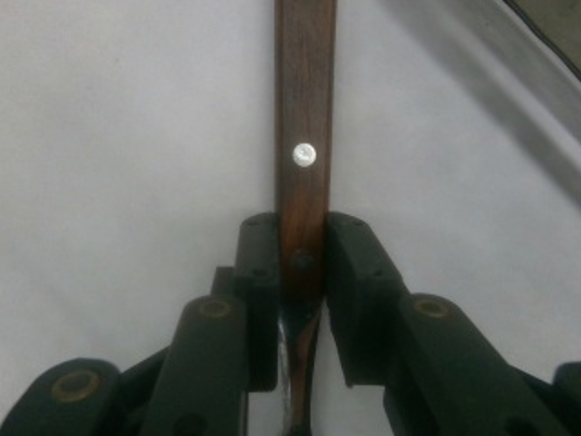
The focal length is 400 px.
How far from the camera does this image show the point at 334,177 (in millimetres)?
112

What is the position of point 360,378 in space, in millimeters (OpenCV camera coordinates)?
(13, 30, 74)

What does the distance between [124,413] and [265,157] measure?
0.239ft

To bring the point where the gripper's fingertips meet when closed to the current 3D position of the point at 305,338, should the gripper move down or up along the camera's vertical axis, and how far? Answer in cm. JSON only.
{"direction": "down", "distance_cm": 2.1}

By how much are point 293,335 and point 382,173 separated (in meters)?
0.052

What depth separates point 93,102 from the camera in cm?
10.8

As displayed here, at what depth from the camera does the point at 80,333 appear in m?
0.112

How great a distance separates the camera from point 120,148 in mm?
109

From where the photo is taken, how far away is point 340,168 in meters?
0.112

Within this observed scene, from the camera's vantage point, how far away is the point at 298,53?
81mm

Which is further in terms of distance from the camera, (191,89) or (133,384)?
(191,89)

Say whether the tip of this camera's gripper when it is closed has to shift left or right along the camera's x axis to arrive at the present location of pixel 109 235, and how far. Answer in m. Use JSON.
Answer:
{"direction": "left", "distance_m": 0.054}

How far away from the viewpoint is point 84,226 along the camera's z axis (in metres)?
0.110

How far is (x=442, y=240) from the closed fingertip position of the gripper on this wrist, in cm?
4.1

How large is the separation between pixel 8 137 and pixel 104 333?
63 millimetres

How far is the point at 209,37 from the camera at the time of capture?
10.8cm

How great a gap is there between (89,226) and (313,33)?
0.080 m

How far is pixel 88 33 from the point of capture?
107mm

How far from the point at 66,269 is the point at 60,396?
2.71 inches

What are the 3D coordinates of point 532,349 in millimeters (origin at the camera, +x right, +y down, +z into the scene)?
(69, 38, 117)

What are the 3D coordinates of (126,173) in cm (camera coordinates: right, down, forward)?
(-4.7, -1.3, 11.0)

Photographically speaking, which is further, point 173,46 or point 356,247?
point 173,46

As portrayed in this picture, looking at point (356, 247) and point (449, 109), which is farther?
point (449, 109)

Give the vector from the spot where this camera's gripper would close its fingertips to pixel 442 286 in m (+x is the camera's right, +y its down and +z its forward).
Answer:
(0.041, 0.013, 0.002)

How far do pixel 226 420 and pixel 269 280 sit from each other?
0.092 ft
